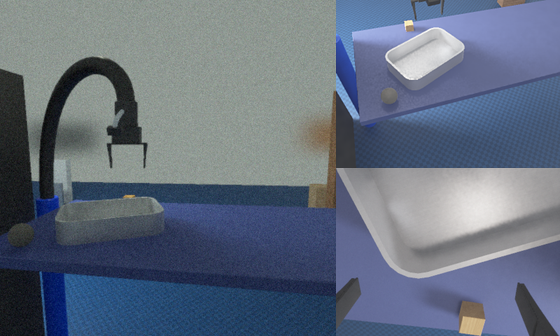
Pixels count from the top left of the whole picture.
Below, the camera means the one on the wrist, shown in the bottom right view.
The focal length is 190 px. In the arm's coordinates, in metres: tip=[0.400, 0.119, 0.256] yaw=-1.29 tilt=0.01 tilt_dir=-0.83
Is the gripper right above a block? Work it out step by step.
Block: at (472, 318)
Spot straight below the gripper: (448, 216)
Error right in the picture: about 0.042 m
Error up in the picture: about -0.165 m
Picture right, in the arm's axes = (cos(yaw), sin(yaw)) = (cos(-1.29), sin(-1.29)) = (0.277, -0.961)
Picture up, in the arm's axes = (-sin(yaw), cos(yaw)) = (0.961, 0.277)
Move = error right * picture right + error up * picture up = 0.042 * (0.277, -0.961) + (-0.165) * (0.961, 0.277) = (-0.147, -0.086) m
Target = tip + move = (0.400, 0.119) + (-0.147, -0.086) = (0.253, 0.033) m
Length of the move = sqrt((-0.147)^2 + (-0.086)^2) = 0.170 m
Lined up (within 0.02 m)? 0.170 >= 0.02, so no
